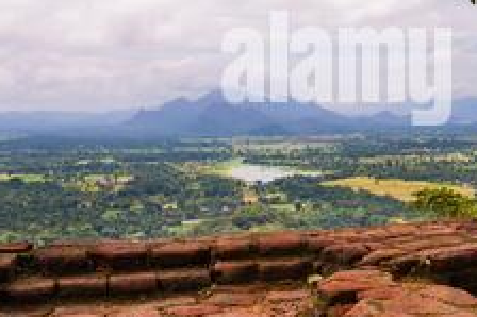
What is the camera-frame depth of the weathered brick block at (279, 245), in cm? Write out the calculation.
Edge pixels: (258, 245), (308, 242)
True size across the view: about 38.8 cm
Size in the image = sqrt((308 - 258)^2 + (245 - 242)^2) = 50 px
Focal length: about 730 px
Depth = focal length * true size / size in the image = 730 * 38.8 / 50 = 566.5 cm
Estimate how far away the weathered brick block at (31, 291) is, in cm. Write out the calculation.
Edge pixels: (6, 293), (56, 288)
True size across the view: about 33.7 cm
Size in the image = sqrt((56 - 6)^2 + (293 - 288)^2) = 50 px
Depth = focal length * true size / size in the image = 730 * 33.7 / 50 = 492.0 cm
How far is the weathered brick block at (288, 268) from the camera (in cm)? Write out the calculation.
Edge pixels: (258, 268), (311, 268)
True size across the view: about 39.5 cm
Size in the image = 311 - 258 = 53 px
Depth = focal length * true size / size in the image = 730 * 39.5 / 53 = 544.1 cm
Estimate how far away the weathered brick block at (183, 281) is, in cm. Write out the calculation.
Edge pixels: (158, 282), (210, 278)
True size across the view: about 37.7 cm
Size in the image = sqrt((210 - 158)^2 + (282 - 278)^2) = 52 px
Depth = focal length * true size / size in the image = 730 * 37.7 / 52 = 529.3 cm
